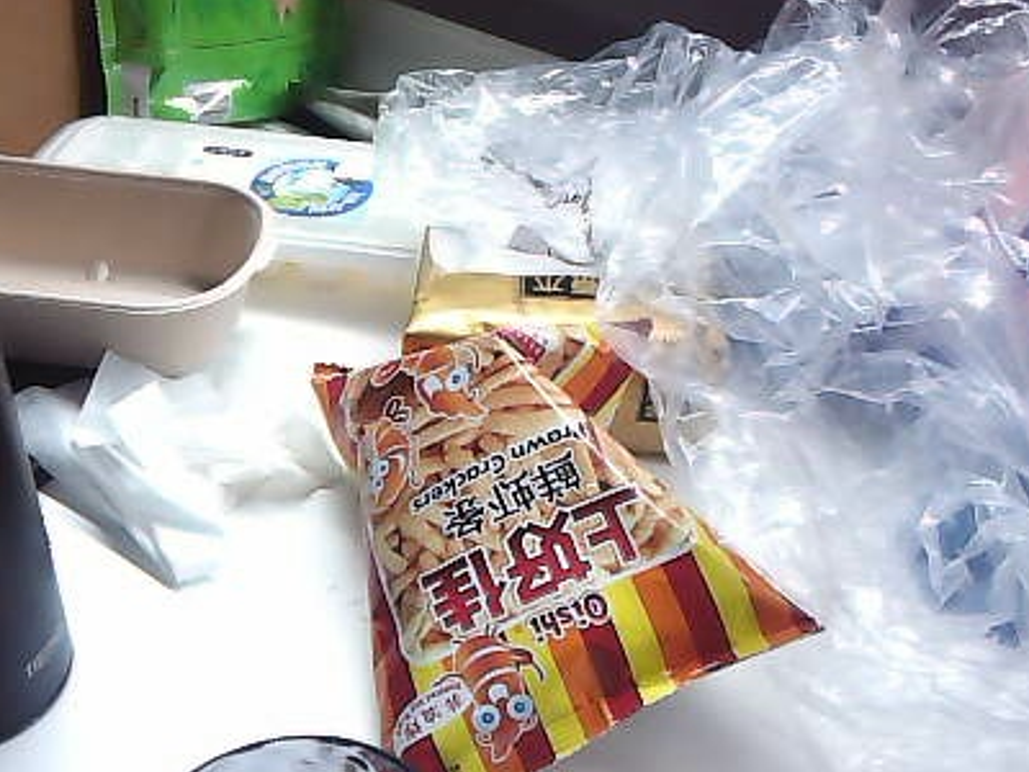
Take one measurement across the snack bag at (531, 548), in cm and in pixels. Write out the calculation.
Physical span ≈ 14.7 cm
Edge pixels: (430, 350), (619, 719)
Span in the image = √((619 - 430)² + (719 - 350)²) = 415 px
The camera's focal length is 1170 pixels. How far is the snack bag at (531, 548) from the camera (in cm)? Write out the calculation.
Distance from the camera = focal length × physical span / span in the image = 1170 × 14.7 / 415 = 41.4 cm
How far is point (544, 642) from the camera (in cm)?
37.3
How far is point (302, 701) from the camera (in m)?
0.402
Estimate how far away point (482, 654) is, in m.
0.374
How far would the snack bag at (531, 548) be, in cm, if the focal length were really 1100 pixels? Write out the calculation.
Distance from the camera = focal length × physical span / span in the image = 1100 × 14.7 / 415 = 39.0 cm
